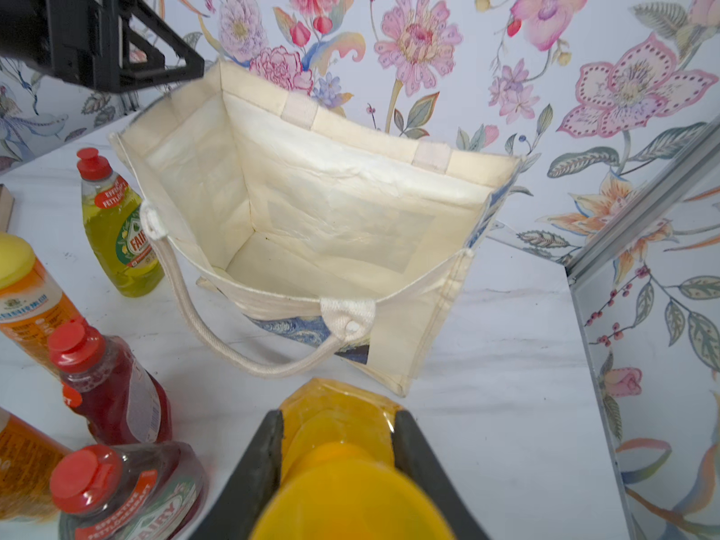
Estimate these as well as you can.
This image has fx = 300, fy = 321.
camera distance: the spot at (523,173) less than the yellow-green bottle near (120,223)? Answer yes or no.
No

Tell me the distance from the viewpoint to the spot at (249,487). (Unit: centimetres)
6.5 centimetres

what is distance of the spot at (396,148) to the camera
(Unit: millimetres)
313 millimetres

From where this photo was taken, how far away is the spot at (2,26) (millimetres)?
159 millimetres

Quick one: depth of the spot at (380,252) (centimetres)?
43.8 centimetres

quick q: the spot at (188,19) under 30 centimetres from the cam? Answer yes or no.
No

